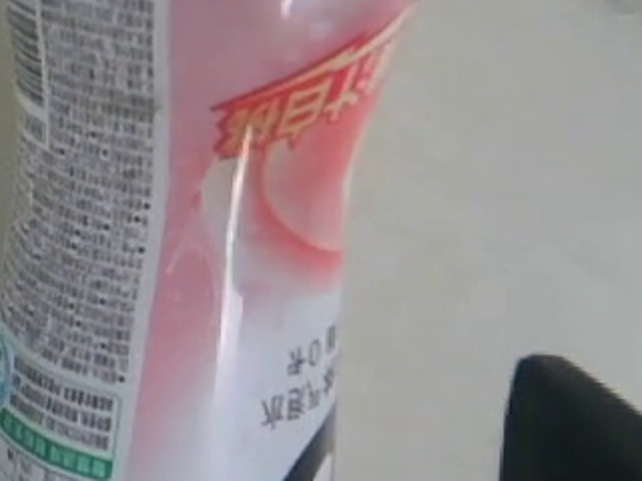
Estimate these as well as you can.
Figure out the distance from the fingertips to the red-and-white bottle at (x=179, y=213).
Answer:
About 0.031 metres straight-line.
